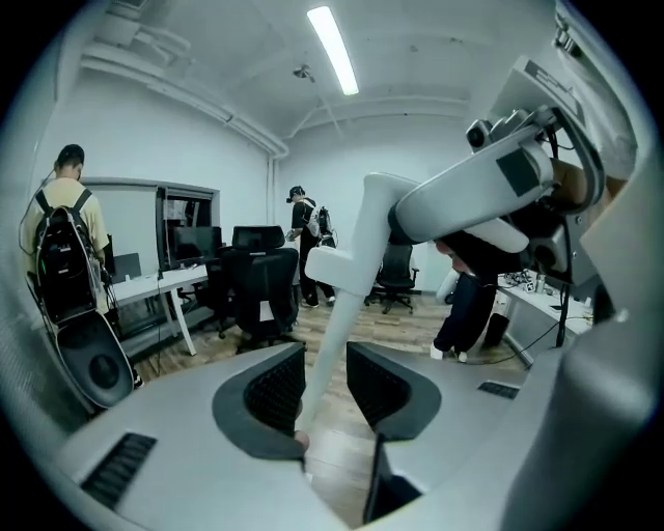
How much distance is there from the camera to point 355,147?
2.54 meters

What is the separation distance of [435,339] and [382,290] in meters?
1.74

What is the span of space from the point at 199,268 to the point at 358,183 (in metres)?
2.81

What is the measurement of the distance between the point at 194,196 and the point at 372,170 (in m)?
2.91

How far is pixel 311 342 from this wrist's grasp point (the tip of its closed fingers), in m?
1.60

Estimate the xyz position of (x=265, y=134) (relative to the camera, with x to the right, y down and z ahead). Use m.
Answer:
(-1.114, -2.245, 2.080)

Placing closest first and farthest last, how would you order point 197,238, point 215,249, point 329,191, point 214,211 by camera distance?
point 197,238 → point 215,249 → point 214,211 → point 329,191

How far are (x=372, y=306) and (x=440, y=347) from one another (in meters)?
1.30

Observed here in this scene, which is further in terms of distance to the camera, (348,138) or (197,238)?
(348,138)

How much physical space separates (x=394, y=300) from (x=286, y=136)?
11.969 feet

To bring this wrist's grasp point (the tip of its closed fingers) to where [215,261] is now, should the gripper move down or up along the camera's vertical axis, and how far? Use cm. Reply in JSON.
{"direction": "up", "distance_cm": 9.1}

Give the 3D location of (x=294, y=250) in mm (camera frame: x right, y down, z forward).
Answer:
(-247, -105, 1039)

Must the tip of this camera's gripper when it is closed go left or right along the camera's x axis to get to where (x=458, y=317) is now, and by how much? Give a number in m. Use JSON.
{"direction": "right", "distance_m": 0.960}

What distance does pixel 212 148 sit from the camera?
161.8cm

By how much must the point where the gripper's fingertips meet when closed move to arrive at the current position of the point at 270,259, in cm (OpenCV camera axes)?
(-39.1, -9.2, 84.5)

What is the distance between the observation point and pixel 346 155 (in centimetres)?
262.5

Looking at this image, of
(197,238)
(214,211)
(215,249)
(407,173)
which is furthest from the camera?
(407,173)

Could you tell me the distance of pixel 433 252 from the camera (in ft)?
8.00

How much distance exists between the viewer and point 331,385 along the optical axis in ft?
3.33

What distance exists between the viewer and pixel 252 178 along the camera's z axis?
248.3 cm

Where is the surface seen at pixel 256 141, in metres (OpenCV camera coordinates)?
(-1.312, -2.218, 2.195)

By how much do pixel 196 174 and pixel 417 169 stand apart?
3.42m

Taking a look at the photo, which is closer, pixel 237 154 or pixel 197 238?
pixel 197 238

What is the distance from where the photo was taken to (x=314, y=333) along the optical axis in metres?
1.69

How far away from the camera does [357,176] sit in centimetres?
264.7

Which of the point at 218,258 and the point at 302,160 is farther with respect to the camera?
the point at 302,160

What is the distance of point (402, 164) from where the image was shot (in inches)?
92.59
